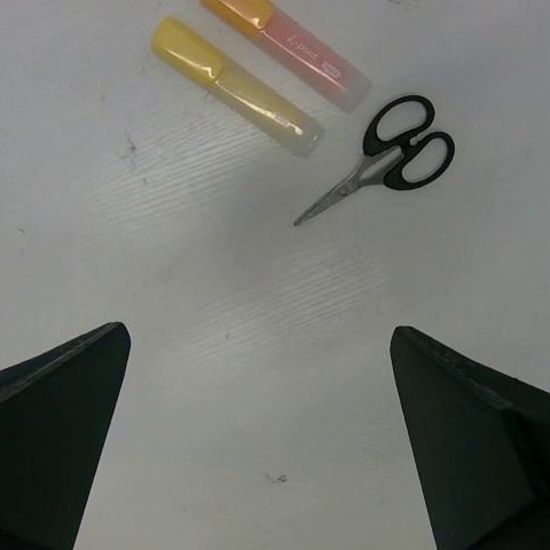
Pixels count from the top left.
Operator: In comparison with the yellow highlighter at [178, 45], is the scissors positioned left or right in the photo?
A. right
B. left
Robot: A
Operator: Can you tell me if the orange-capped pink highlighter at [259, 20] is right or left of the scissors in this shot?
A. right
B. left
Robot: B
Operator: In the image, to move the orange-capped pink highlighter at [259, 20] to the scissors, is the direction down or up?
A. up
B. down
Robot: B
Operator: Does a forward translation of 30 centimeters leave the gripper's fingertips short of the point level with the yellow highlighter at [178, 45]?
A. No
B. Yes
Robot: A
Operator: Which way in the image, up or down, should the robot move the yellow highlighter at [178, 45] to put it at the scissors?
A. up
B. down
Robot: B
